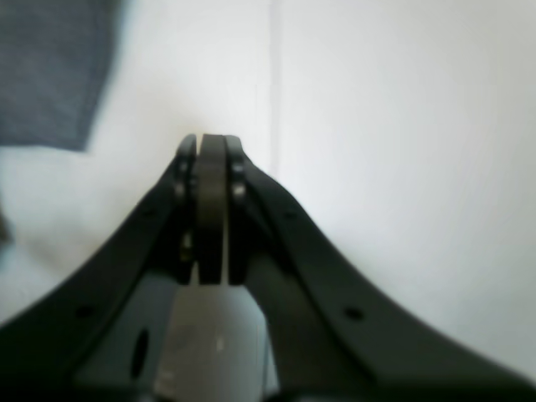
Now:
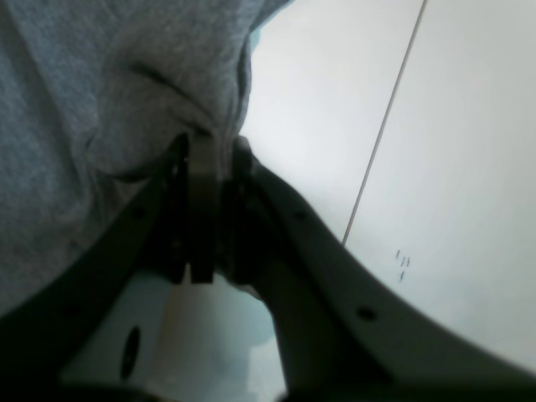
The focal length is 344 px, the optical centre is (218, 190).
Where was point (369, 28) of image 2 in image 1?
[244, 90]
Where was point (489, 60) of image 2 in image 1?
[357, 93]
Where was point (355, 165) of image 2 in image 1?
hidden
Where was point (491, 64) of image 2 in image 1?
[359, 96]
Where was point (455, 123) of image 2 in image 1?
[343, 152]
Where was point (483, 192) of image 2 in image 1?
[388, 208]
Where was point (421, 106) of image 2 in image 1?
[308, 144]
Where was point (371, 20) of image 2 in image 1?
[244, 84]
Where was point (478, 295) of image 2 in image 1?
[417, 308]
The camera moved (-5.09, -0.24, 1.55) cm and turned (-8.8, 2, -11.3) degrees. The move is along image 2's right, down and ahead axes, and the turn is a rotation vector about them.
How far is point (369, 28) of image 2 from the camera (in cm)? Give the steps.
In image 1: (244, 90)
Lens distortion: small
Without the rotation = (244, 90) rotated by (8.8, -2, 11.3) degrees = (259, 37)
Disparity in x = 259 - 369 = -110 px
Pixels from centre = 259 - 218 = 41 px
Depth = (focal length × move right - pixels from centre × move ahead) / disparity = (344 × (-5.09) - 41 × 1.55) / (-110) = (-1750.96 - 63.55) / (-110) = -1814.51 / (-110) = 16.5 cm
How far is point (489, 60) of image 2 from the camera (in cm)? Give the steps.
In image 1: (357, 93)
Lens distortion: small
Without the rotation = (357, 93) rotated by (8.8, -2, 11.3) degrees = (372, 65)
Disparity in x = 372 - 489 = -117 px
Pixels from centre = 372 - 218 = 154 px
Depth = (focal length × move right - pixels from centre × move ahead) / disparity = (344 × (-5.09) - 154 × 1.55) / (-117) = (-1750.96 - 238.7) / (-117) = -1989.66 / (-117) = 17.0 cm
